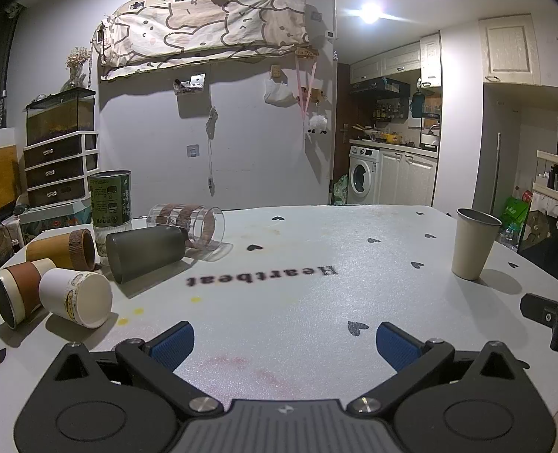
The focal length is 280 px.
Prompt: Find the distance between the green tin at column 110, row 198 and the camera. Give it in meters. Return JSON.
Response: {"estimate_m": 0.377}

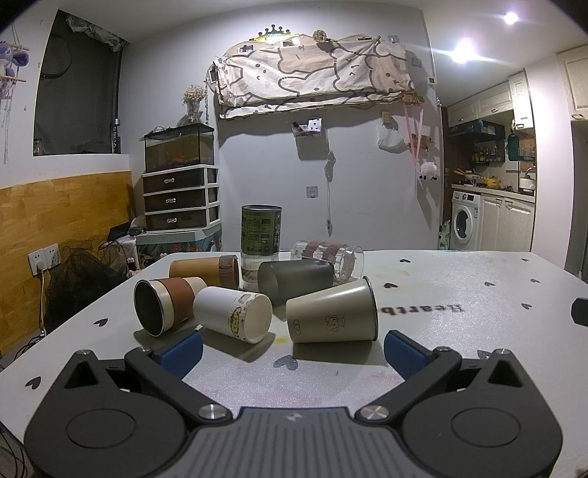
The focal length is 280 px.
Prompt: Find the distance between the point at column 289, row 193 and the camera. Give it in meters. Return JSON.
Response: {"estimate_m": 1.294}

